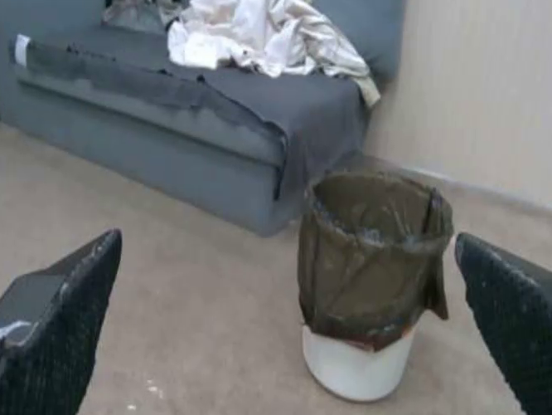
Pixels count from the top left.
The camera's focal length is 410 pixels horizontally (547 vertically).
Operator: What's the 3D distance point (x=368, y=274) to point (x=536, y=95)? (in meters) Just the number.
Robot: 1.15
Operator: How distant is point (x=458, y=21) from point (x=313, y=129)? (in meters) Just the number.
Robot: 0.73
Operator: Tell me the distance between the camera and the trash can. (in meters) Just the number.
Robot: 0.63
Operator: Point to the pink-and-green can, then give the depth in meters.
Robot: can't see any pink-and-green can
